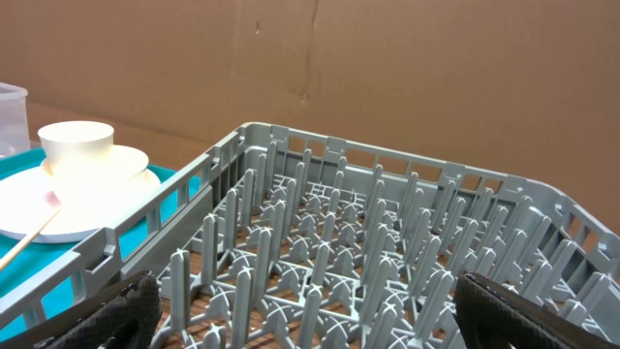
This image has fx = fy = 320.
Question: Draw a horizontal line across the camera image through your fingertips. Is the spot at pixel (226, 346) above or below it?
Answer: Below.

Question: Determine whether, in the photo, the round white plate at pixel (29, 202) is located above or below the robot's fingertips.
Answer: Above.

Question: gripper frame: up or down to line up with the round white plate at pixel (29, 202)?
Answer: Down.

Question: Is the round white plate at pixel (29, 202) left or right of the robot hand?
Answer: Left.

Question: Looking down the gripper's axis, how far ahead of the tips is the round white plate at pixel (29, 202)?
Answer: 23.4 centimetres.

